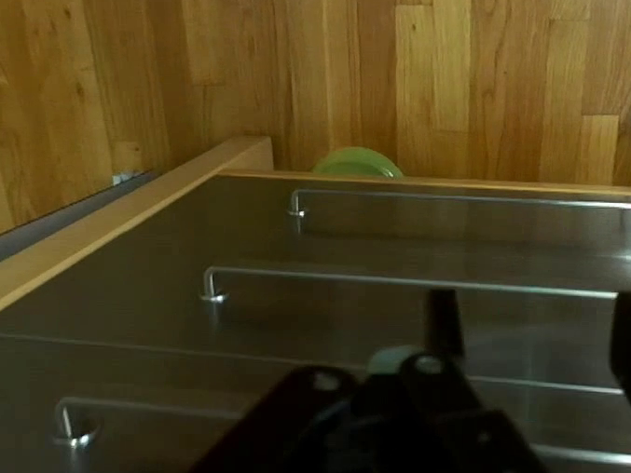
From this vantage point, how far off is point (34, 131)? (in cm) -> ~126.8 cm.
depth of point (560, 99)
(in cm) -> ~99.0 cm.
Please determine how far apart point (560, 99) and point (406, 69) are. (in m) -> ~0.236 m.
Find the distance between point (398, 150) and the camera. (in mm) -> ~1087 mm.
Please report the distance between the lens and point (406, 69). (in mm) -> ~1044 mm.
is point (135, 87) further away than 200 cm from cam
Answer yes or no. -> No.
